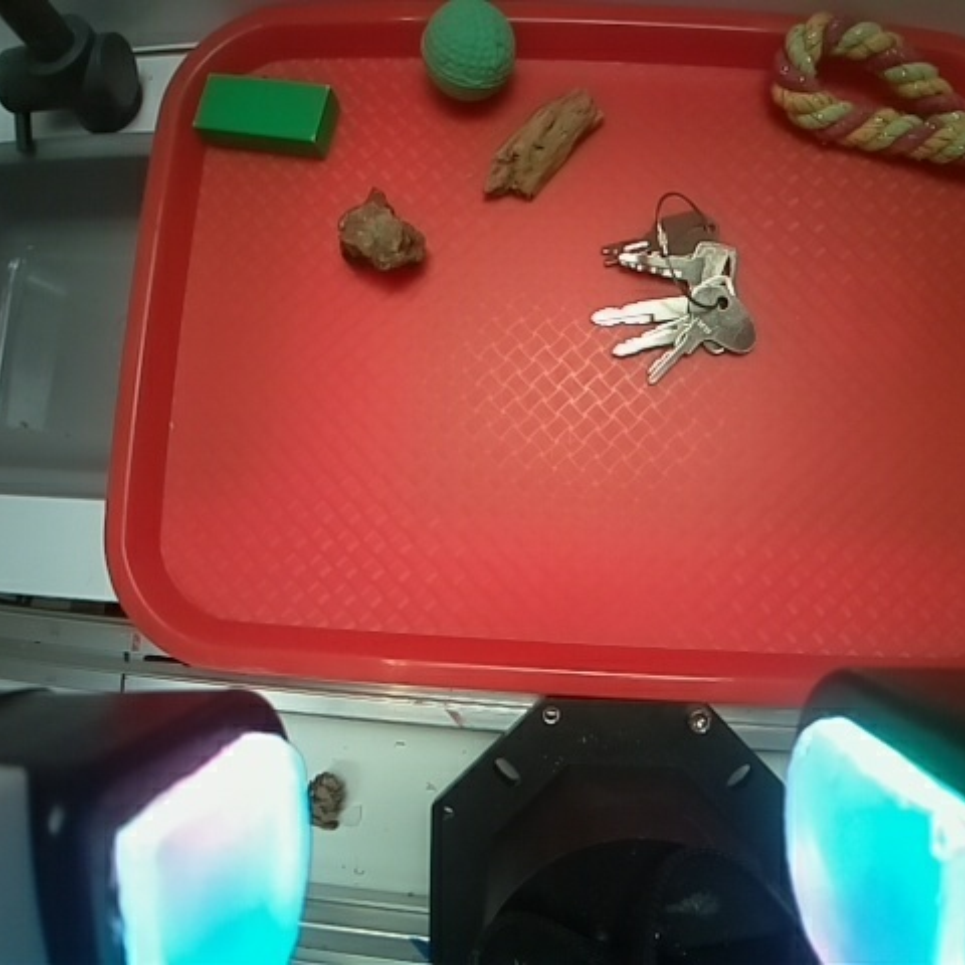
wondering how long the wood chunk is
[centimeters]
approx. 5.9 centimetres
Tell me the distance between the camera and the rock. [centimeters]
approx. 27.1 centimetres
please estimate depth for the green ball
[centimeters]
approx. 26.9 centimetres
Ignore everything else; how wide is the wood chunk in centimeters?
approx. 2.4 centimetres
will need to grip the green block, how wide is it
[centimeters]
approx. 3.3 centimetres
